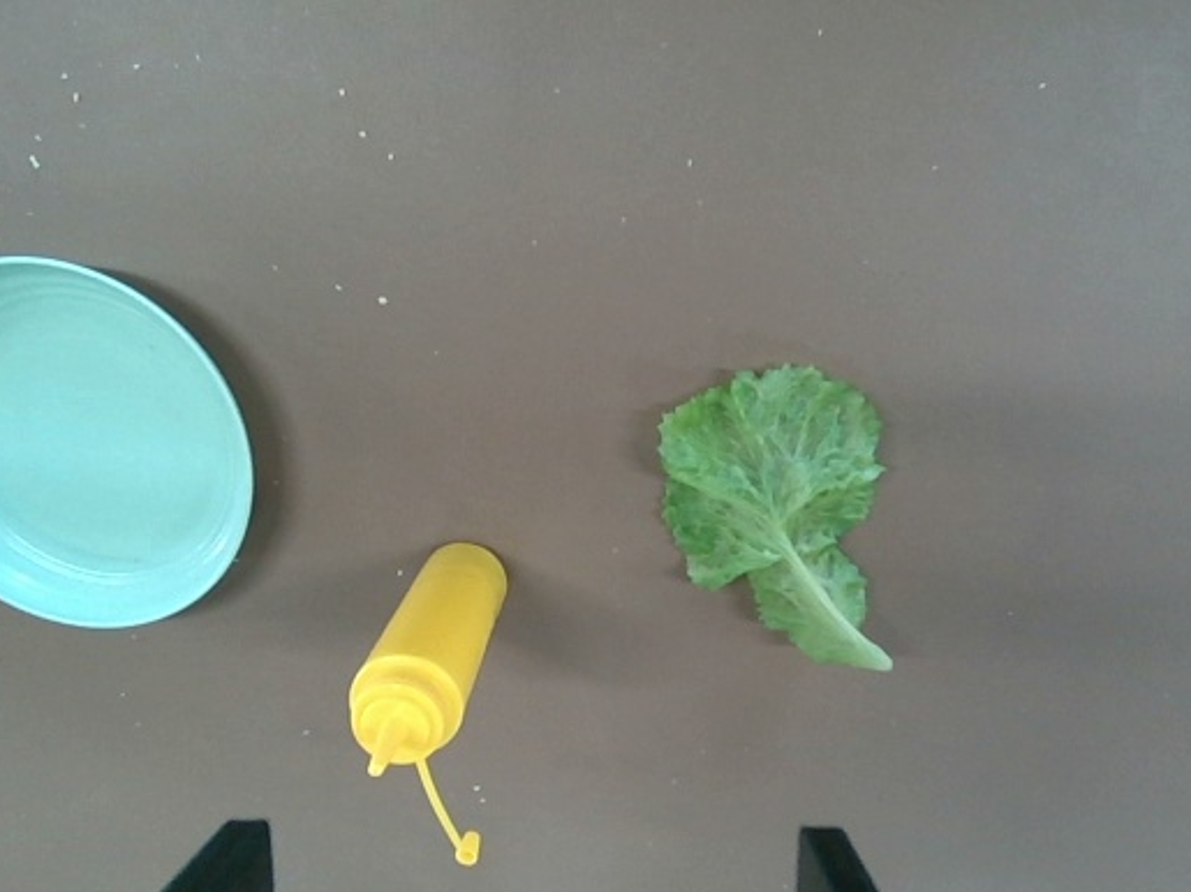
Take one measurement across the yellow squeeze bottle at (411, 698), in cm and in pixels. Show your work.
Actual size ≈ 4.8 cm
Edges: (349, 692), (464, 704)
Size in the image = √((464 − 349)² + (704 − 692)²) = 116 px
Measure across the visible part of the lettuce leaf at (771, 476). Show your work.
Actual size ≈ 13.8 cm
Edges: (766, 371), (779, 630)
Size in the image = √((779 − 766)² + (630 − 371)²) = 259 px
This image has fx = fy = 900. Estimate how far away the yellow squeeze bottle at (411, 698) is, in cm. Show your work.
Depth = focal length × actual size / size in the image = 900 × 4.8 / 116 = 37.2 cm
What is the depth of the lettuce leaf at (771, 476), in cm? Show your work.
Depth = focal length × actual size / size in the image = 900 × 13.8 / 259 = 48.0 cm
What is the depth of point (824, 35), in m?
0.396
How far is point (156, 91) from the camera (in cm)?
41.9
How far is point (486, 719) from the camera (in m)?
0.531
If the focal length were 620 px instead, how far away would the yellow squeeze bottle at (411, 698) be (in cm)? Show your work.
Depth = focal length × actual size / size in the image = 620 × 4.8 / 116 = 25.7 cm
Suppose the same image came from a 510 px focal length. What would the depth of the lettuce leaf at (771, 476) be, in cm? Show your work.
Depth = focal length × actual size / size in the image = 510 × 13.8 / 259 = 27.2 cm
